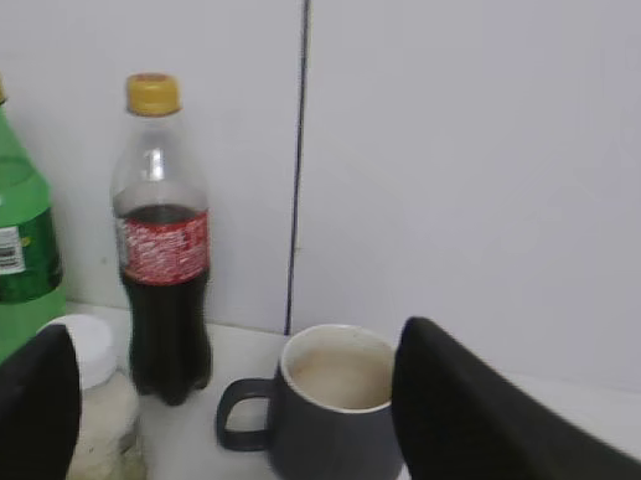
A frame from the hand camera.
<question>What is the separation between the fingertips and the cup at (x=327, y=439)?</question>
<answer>approx. 238 mm</answer>
